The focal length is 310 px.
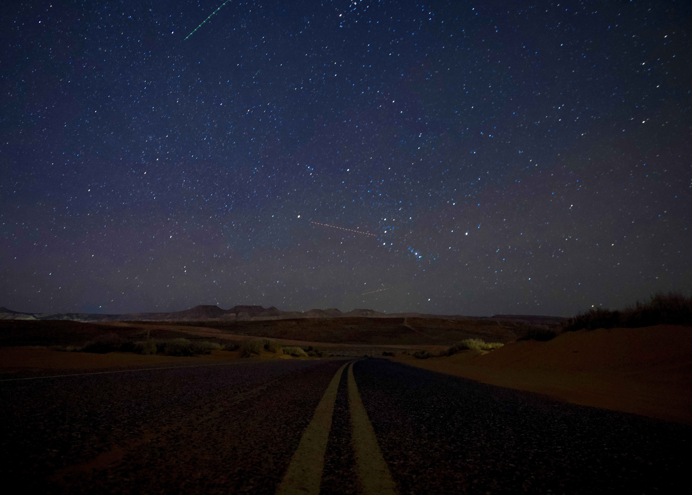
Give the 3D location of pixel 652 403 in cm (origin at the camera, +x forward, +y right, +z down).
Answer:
(400, 390, 199)

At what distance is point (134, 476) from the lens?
1393mm

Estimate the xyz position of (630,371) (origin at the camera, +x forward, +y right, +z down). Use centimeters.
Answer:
(660, 597, 261)

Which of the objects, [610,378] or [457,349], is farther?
[457,349]

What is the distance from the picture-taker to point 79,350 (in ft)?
42.7

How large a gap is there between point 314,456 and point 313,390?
2547mm

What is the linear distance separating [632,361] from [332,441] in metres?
8.26

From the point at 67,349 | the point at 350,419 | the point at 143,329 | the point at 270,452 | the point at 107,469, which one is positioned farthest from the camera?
the point at 143,329

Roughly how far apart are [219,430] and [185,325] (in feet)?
192

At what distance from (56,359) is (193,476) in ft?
35.0

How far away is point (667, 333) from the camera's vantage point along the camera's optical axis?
7082mm

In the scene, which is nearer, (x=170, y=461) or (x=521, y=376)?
(x=170, y=461)

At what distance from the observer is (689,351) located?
630 cm

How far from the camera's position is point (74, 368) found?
6.48 m

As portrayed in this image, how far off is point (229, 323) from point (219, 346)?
42921 mm

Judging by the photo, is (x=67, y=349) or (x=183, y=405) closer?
(x=183, y=405)

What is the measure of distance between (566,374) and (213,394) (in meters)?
8.20

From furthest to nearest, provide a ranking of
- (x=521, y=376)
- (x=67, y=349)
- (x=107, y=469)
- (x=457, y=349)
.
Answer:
(x=457, y=349) > (x=67, y=349) > (x=521, y=376) > (x=107, y=469)

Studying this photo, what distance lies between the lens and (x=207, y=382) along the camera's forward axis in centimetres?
451

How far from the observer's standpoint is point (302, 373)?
6203 mm

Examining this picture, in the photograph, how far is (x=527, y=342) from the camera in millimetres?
11148

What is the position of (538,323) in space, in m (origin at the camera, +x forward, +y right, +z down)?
(13.91, 8.55, 3.38)

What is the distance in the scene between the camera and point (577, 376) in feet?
23.8
